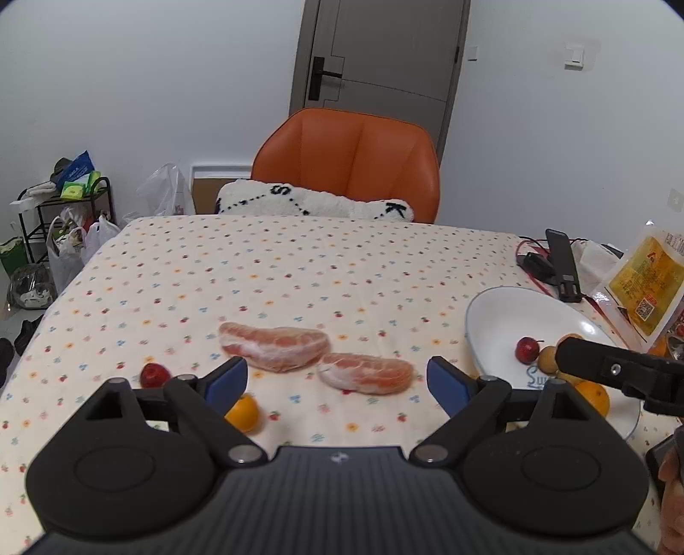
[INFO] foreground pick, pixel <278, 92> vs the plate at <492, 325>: plate at <492, 325>
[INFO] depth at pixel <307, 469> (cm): 5.5
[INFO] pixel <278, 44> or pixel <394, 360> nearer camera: pixel <394, 360>
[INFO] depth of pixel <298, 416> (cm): 19.9
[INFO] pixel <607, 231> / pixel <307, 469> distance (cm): 109.1
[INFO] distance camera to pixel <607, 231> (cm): 71.9
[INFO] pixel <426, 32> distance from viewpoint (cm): 124.8
